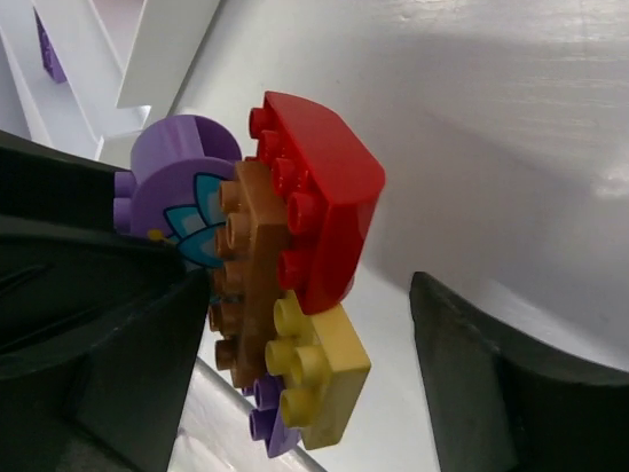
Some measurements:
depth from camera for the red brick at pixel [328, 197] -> Roughly 92 millimeters.
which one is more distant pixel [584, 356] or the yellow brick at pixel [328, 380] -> Pixel [584, 356].
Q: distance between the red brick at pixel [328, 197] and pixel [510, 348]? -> Roughly 45 millimeters.
